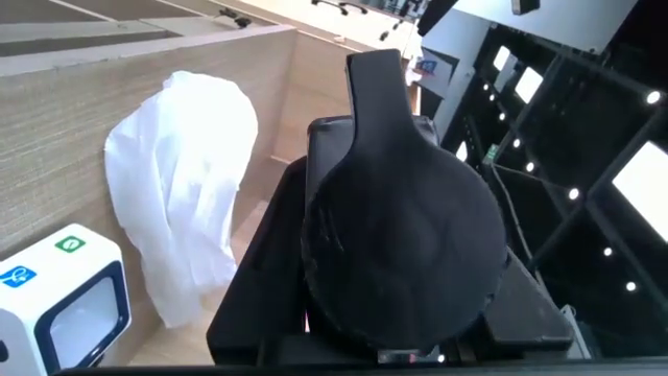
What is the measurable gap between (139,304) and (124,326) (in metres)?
0.163

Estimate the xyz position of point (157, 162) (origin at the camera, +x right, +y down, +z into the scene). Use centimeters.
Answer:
(-16.6, -2.2, 32.2)

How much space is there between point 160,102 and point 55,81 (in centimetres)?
7.8

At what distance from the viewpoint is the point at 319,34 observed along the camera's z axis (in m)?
0.763

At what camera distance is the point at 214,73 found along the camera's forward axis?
46.0cm

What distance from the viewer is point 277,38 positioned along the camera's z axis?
0.640 metres

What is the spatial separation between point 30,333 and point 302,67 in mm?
685

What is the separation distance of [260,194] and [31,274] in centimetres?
66.1

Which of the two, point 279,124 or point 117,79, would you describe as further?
point 279,124

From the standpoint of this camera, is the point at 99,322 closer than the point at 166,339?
Yes

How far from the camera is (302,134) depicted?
860 mm

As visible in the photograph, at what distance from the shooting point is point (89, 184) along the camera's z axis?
0.316 metres

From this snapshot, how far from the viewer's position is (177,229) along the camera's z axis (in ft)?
1.218

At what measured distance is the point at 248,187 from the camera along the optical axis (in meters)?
0.797

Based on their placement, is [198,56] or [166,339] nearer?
[198,56]

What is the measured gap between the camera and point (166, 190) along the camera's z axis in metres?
0.332

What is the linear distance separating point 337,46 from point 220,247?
0.546 metres

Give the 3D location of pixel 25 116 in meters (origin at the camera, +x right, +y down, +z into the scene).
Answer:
(-0.215, -0.049, 0.238)

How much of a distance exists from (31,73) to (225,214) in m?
0.199

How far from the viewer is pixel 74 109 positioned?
0.273 m

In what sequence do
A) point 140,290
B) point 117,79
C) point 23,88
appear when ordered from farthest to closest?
point 140,290
point 117,79
point 23,88

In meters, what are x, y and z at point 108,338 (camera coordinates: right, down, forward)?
(-0.215, 0.147, 0.324)

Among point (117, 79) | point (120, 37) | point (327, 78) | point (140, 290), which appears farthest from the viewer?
point (327, 78)
